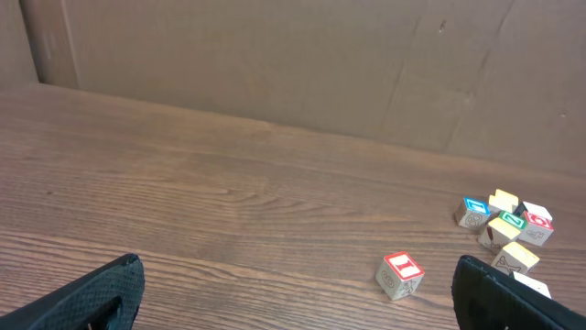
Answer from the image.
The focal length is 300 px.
- what in-plane offset gets the end effector aligned with the pale cube near (399, 274) in the wrist cam view
- 0.100 meters right / 0.142 meters down.
- What advance is still needed to bring the fingertips level with the pale cube near (399, 274)?
- 0.135 meters.
- Robot self-check: advance 0.4 meters in gripper direction; still short of the yellow-faced cube near (515, 259)? Write 1 for yes and 0 for no.
- 0
- Lateral shift needed to align the end effector with the yellow-faced cube near (515, 259)?
- 0.245 meters right.
